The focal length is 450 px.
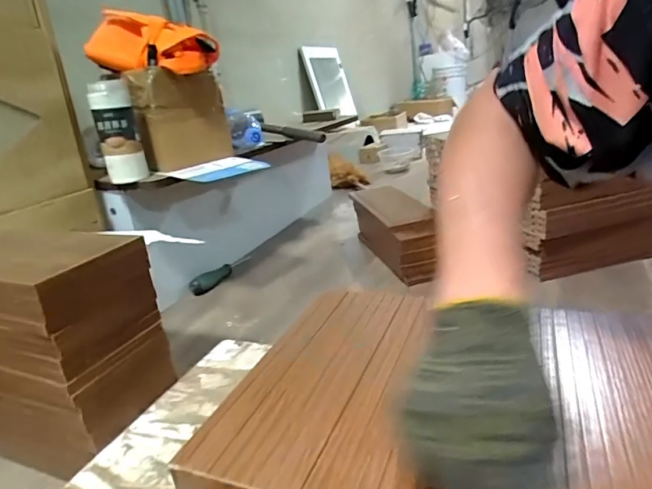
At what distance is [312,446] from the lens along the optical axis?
0.33 m

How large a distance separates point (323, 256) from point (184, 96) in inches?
17.39

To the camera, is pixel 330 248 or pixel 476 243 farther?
pixel 330 248

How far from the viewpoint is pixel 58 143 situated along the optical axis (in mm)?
678

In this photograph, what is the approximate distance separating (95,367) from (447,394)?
33.0 centimetres

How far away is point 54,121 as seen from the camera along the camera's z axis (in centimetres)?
66.4

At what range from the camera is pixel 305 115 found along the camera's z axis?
124.0cm

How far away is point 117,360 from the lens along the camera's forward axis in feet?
1.43

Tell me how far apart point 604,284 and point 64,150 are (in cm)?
92.3

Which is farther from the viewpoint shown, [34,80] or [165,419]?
[34,80]

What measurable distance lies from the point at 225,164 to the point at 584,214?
0.61 meters

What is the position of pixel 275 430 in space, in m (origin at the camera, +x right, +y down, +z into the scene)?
(-0.040, 0.147, 0.356)

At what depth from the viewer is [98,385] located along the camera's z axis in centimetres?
41.9

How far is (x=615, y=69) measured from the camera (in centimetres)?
28.1

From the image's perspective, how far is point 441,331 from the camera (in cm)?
28.6

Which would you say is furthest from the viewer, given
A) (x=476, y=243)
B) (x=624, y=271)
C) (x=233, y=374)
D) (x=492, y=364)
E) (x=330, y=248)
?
(x=330, y=248)

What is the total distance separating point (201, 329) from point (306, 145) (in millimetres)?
589

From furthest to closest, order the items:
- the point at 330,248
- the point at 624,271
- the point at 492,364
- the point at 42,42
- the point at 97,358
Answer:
the point at 330,248 > the point at 624,271 > the point at 42,42 > the point at 97,358 > the point at 492,364

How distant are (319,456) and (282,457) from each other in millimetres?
27

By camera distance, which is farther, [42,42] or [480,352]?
[42,42]

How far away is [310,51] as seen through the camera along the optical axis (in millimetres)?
2283

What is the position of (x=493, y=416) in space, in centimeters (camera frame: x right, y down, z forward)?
(8.3, 8.5, 22.3)

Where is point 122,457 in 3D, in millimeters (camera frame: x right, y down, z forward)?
(-190, 199, 421)
